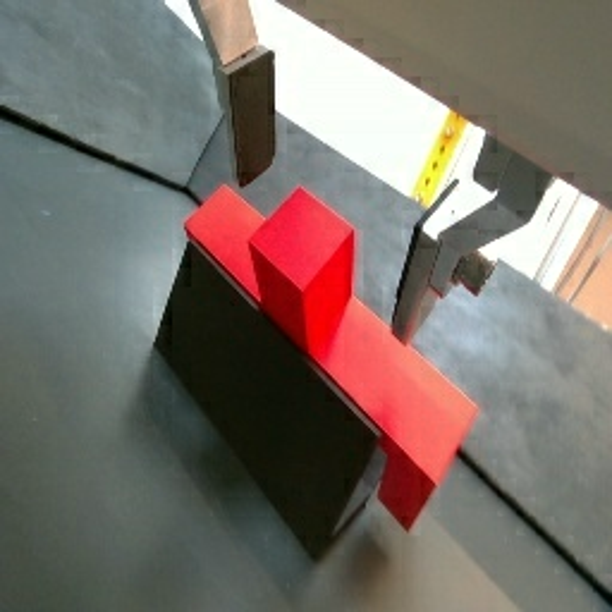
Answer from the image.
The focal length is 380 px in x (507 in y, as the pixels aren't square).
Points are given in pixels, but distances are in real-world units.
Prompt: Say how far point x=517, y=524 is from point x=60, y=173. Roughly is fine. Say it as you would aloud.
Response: forty-four centimetres

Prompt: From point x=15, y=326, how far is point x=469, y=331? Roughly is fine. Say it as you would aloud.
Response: thirty-nine centimetres

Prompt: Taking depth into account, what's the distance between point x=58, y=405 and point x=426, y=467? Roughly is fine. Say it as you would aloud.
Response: fourteen centimetres

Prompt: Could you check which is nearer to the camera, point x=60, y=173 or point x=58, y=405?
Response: point x=58, y=405

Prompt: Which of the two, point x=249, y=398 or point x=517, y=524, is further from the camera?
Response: point x=517, y=524

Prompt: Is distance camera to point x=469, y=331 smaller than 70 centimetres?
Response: yes

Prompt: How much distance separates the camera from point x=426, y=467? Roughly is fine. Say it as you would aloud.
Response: fourteen centimetres

